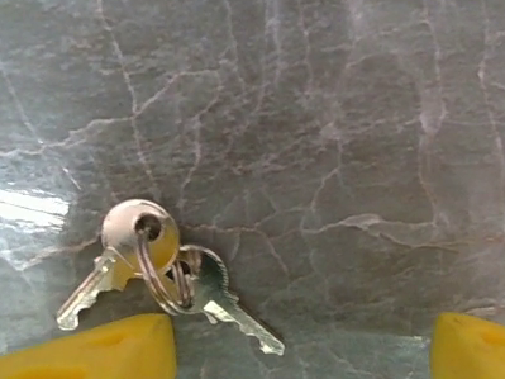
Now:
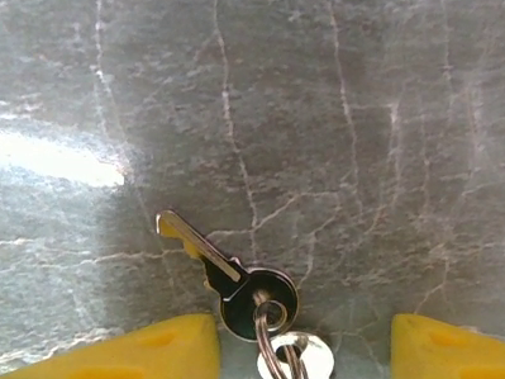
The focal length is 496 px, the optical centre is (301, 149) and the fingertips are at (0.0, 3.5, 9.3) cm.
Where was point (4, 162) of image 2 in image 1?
out of view
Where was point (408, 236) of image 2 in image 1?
[296, 115]
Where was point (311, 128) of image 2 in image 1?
[184, 0]
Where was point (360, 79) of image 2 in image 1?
out of view
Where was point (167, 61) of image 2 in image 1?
out of view
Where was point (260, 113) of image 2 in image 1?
out of view
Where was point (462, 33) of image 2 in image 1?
out of view
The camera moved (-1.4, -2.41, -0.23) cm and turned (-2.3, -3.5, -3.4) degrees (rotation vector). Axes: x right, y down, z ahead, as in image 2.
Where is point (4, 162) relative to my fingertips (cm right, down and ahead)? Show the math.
In image 1: out of view, so can't triangulate
Depth by eye ≈ 8.1 cm
Right of the camera = (x - centre x) * depth / focal length = (4 - 301) * 8.1 / 496 = -4.9 cm
Down from the camera = (y - centre y) * depth / focal length = (162 - 149) * 8.1 / 496 = 0.2 cm
From the fingertips = (right, down, depth) - fingertips = (-4.9, 0.2, 8.1) - (0.0, 3.5, 9.3) = (-4.9, -3.3, -1.2) cm
Would closing now pinch that exact spot? no
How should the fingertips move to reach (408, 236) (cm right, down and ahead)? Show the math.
In image 1: (296, 115)
Lens distortion: small
Without the rotation = (296, 115) rotated by (2.3, 3.5, 3.4) degrees = (329, 96)
Parallax in y = 96 - 236 = -140 px
Pixels from centre = 96 - 149 = -53 px
Depth = (focal length * move down - pixels from centre * move ahead) / parallax = (496 * (-2.41) - (-53) * (-0.23)) / (-140) = (-1195.36 - 12.19) / (-140) = -1207.55 / (-140) = 8.6 cm
Right of the camera = (x - centre x) * depth / focal length = (408 - 301) * 8.6 / 496 = 1.9 cm
Down from the camera = (y - centre y) * depth / focal length = (236 - 149) * 8.6 / 496 = 1.5 cm
From the fingertips = (right, down, depth) - fingertips = (1.9, 1.5, 8.6) - (0.0, 3.5, 9.3) = (1.9, -2.0, -0.7) cm
Would closing now pinch that exact spot? no
